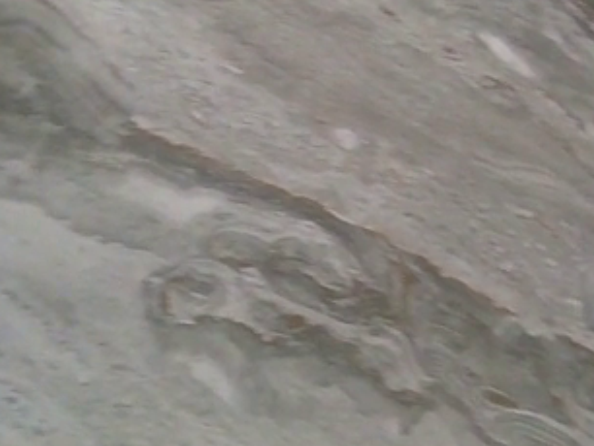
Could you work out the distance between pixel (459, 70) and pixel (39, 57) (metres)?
Looks like 0.189 metres.
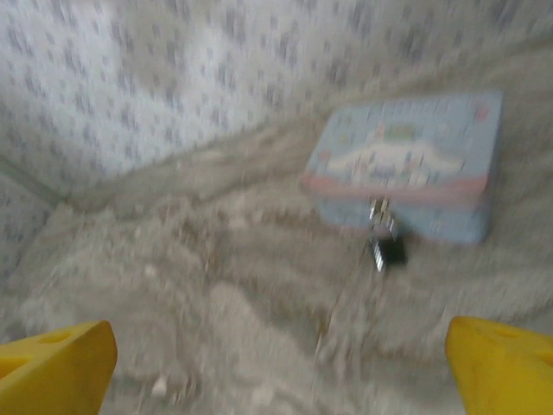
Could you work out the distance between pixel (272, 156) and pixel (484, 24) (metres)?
Looks like 0.329 metres.
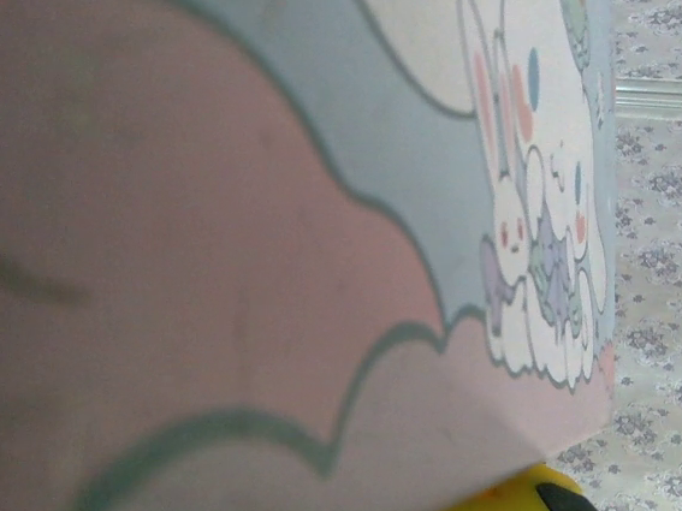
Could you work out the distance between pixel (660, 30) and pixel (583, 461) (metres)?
Looks like 0.539 metres.
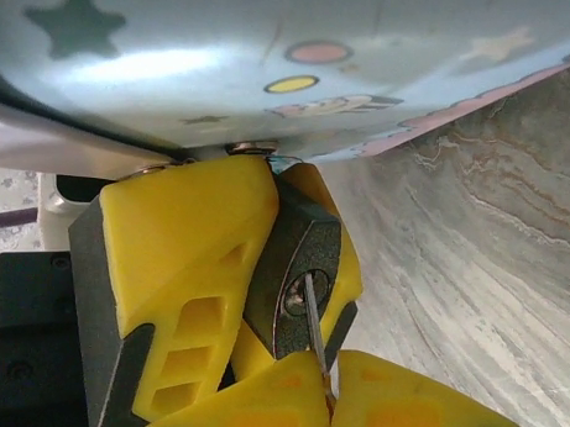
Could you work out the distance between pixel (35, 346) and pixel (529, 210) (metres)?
Looks like 0.134 metres.
